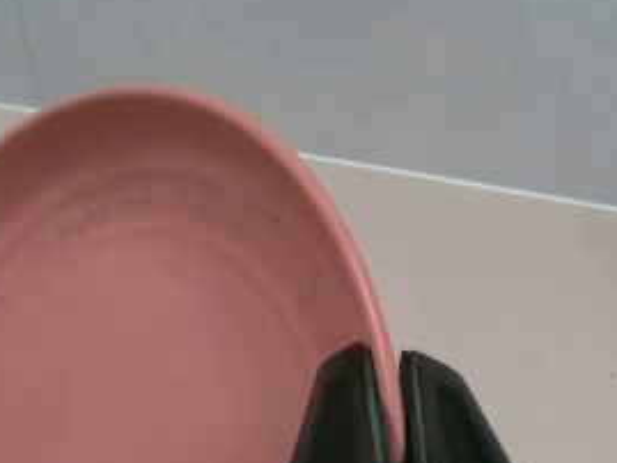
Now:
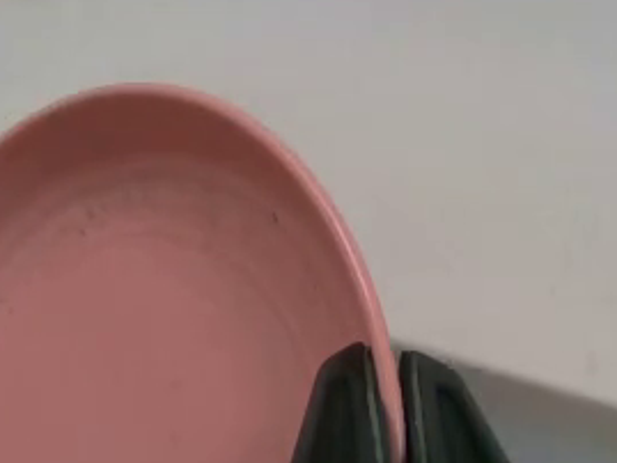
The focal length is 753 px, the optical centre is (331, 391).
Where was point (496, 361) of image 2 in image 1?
out of view
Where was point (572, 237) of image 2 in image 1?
out of view
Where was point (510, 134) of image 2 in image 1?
out of view
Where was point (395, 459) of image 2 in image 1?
on the gripper
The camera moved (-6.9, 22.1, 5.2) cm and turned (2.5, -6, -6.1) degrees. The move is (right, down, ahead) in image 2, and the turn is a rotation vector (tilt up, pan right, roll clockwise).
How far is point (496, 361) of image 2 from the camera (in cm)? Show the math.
Match in image 1: out of view, so can't triangulate
Depth by eye ≈ 22.9 cm
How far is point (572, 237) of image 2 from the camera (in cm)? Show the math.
Match in image 1: out of view, so can't triangulate
Depth by eye ≈ 29.5 cm
